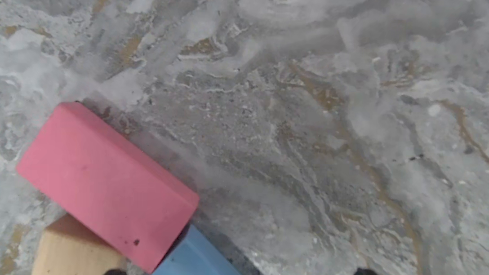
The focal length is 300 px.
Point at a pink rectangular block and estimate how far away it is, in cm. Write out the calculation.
Location: (84, 166)
Edges: (39, 131), (176, 237)
Span in pixels = √((176 − 39)² + (237 − 131)²) = 173 px
Physical span ≈ 6.0 cm
Distance = focal length × physical span ÷ span in pixels = 300 × 6.0 ÷ 173 = 10.4 cm
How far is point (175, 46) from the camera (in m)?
0.122
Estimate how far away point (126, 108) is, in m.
0.123
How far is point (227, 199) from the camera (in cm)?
12.5
